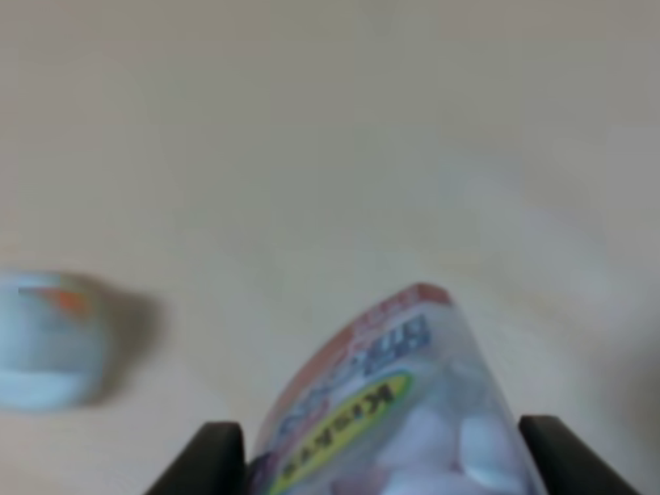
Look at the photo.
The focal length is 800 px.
The z-distance from the camera to point <243, 172> is twenty-seven centimetres.
The distance between the lens and point <598, 431> is twenty-five centimetres.
The estimated depth of point <109, 277> from the camera is twenty-eight centimetres.
Seen from the camera, point <644, 494> lies at a depth of twenty-five centimetres.
Measured in 3D, the distance from point <644, 494> to point <265, 202> is fifteen centimetres.
The distance between the camera and point <265, 202> comes out to twenty-seven centimetres.
Straight-line distance, point <598, 431> to point <243, 172>: fourteen centimetres.
Between point <288, 185> and point <109, 277>, the distance is seven centimetres.
